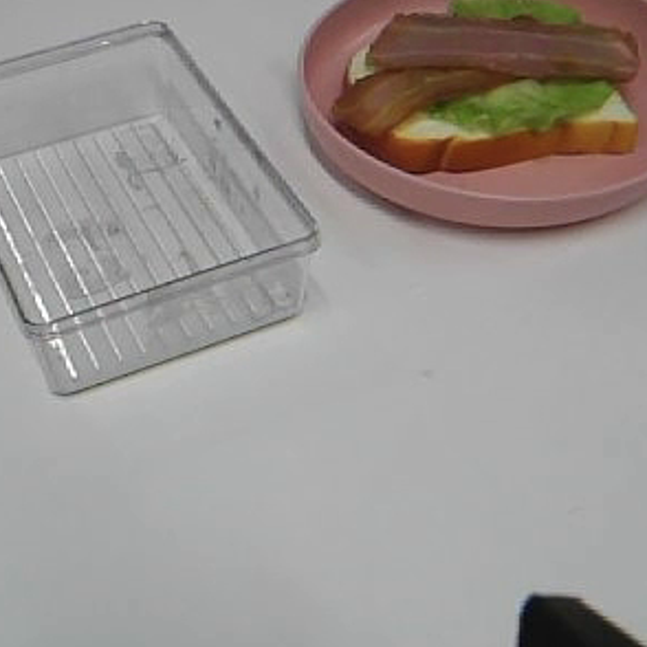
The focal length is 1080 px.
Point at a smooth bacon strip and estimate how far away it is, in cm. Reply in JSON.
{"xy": [507, 45], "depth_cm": 54.6}
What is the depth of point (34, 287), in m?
0.515
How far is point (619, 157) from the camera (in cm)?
55.3
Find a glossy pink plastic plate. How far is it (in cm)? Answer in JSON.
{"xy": [546, 192], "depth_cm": 53.8}
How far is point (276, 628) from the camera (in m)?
0.395
